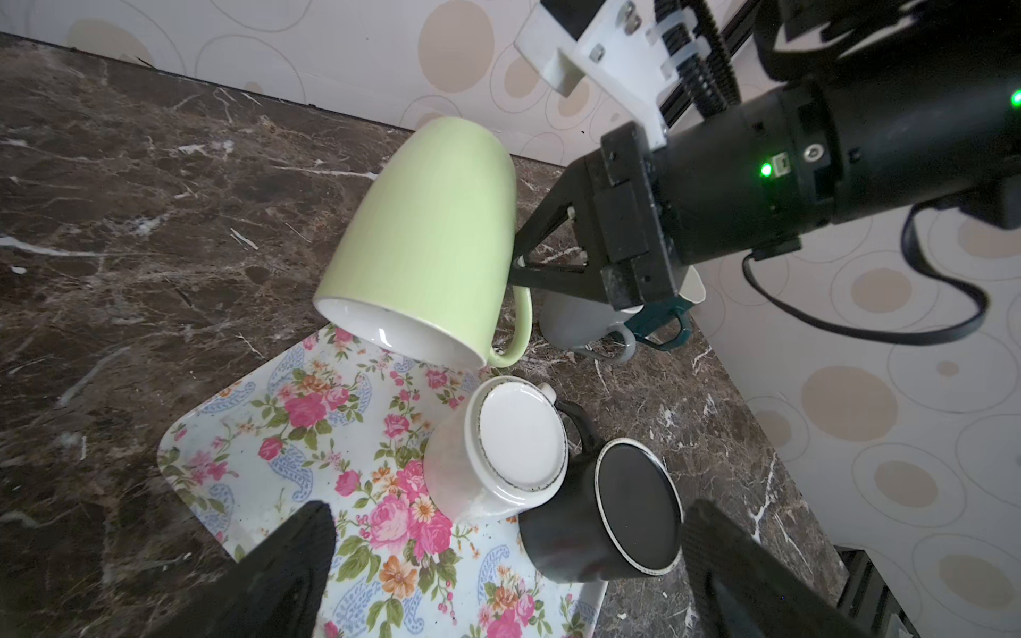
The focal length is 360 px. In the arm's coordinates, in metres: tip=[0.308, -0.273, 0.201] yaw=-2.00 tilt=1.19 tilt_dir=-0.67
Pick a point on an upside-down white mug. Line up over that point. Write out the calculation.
Upside-down white mug: at (498, 459)
Where the gripper would land: (354, 579)
Error right in the image ≈ 0.056 m
Error up in the image ≈ 0.054 m
Image right, in the arm's axes = (cos(yaw), sin(yaw)) = (cos(-2.00), sin(-2.00)) = (-0.416, -0.909)
Image up, in the arm's axes = (-sin(yaw), cos(yaw)) = (0.909, -0.416)
Move = error right * image right + error up * image up = 0.056 * (-0.416, -0.909) + 0.054 * (0.909, -0.416) = (0.026, -0.073) m
New position = tip + move = (0.308, -0.273) + (0.026, -0.073) = (0.334, -0.346) m
Length of the move = sqrt(0.026^2 + (-0.073)^2) = 0.077 m
Lined up already (within 0.02 m)? 0.077 >= 0.02, so no
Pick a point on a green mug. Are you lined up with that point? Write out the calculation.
Green mug: at (431, 243)
Where the gripper would land: (354, 579)
Error right in the image ≈ -0.027 m (measured in the arm's xy plane; from this camera angle, the point appears right of the landing spot)
Error up in the image ≈ 0.102 m
Image right, in the arm's axes = (cos(yaw), sin(yaw)) = (cos(-2.00), sin(-2.00)) = (-0.416, -0.909)
Image up, in the arm's axes = (-sin(yaw), cos(yaw)) = (0.909, -0.416)
Move = error right * image right + error up * image up = -0.027 * (-0.416, -0.909) + 0.102 * (0.909, -0.416) = (0.104, -0.018) m
New position = tip + move = (0.308, -0.273) + (0.104, -0.018) = (0.412, -0.291) m
Length of the move = sqrt(0.104^2 + (-0.018)^2) = 0.106 m
Lined up (within 0.02 m)? 0.106 >= 0.02, so no
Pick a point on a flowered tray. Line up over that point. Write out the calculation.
Flowered tray: at (259, 442)
Where the gripper would land: (354, 579)
Error right in the image ≈ -0.076 m
Error up in the image ≈ 0.070 m
Image right, in the arm's axes = (cos(yaw), sin(yaw)) = (cos(-2.00), sin(-2.00)) = (-0.416, -0.909)
Image up, in the arm's axes = (-sin(yaw), cos(yaw)) = (0.909, -0.416)
Move = error right * image right + error up * image up = -0.076 * (-0.416, -0.909) + 0.070 * (0.909, -0.416) = (0.095, 0.040) m
New position = tip + move = (0.308, -0.273) + (0.095, 0.040) = (0.403, -0.233) m
Length of the move = sqrt(0.095^2 + 0.040^2) = 0.103 m
Lined up already (within 0.02 m)? 0.103 >= 0.02, so no
